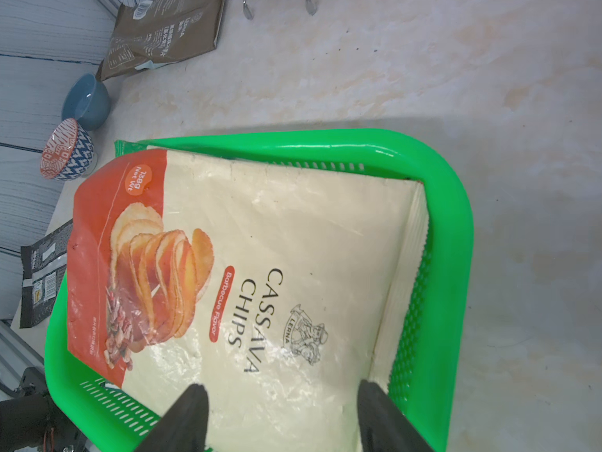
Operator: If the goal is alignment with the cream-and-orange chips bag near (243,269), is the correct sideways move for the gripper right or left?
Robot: left
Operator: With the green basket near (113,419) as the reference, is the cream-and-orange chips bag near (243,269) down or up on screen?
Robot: up
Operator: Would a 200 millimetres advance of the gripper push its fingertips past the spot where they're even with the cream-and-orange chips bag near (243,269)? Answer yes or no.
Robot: yes
